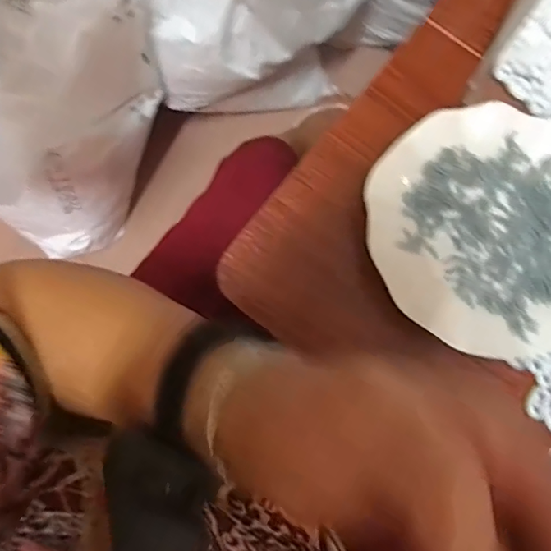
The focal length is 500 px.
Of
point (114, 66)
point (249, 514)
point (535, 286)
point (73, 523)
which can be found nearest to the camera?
point (73, 523)

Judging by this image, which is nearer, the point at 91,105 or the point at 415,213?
the point at 415,213

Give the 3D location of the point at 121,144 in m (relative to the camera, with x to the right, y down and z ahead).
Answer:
(-0.239, -0.202, 0.752)

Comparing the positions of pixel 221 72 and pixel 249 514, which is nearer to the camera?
pixel 249 514

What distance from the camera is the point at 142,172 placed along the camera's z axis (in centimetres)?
94.3

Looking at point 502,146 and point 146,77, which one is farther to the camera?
point 146,77

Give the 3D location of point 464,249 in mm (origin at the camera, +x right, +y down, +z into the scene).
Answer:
(142, -21, 379)

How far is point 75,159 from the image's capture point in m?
0.72

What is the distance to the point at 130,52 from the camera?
65.8 centimetres

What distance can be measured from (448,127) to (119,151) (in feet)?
1.77

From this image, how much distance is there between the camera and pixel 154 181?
93.3 cm

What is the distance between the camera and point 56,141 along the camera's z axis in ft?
2.25

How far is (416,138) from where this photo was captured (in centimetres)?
37.4

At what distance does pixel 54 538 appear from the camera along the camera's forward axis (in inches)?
8.33

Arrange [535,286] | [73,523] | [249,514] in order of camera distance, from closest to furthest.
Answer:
1. [73,523]
2. [249,514]
3. [535,286]

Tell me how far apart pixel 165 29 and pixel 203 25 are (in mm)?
54

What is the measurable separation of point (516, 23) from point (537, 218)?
15.6 centimetres

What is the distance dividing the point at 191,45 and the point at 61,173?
268mm

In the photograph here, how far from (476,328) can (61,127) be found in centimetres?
60.2

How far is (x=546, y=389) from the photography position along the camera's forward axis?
364mm

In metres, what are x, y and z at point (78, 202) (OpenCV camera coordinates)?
(-0.313, -0.117, 0.774)

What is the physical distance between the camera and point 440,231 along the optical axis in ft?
1.25

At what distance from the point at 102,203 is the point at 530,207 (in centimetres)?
63.3
